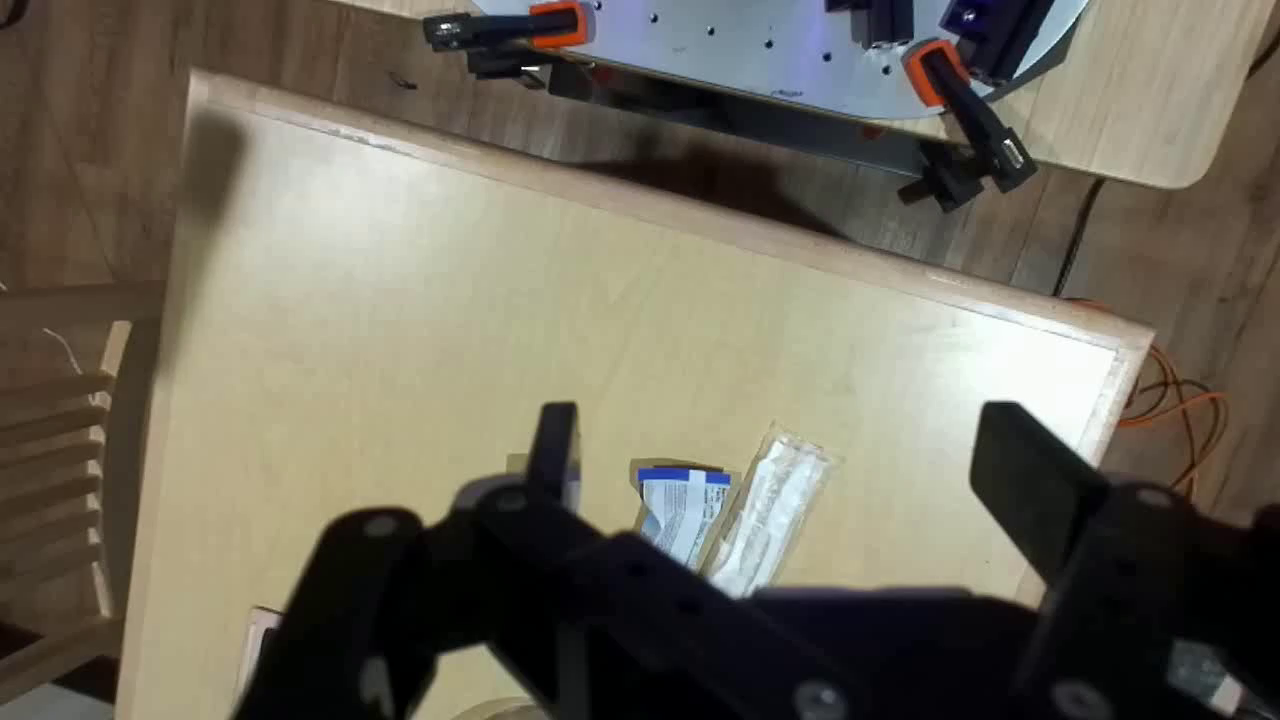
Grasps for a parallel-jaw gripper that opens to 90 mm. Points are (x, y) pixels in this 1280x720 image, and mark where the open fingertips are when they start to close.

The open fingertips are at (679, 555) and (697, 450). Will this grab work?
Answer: Yes

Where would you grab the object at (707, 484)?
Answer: [[676, 550], [693, 454]]

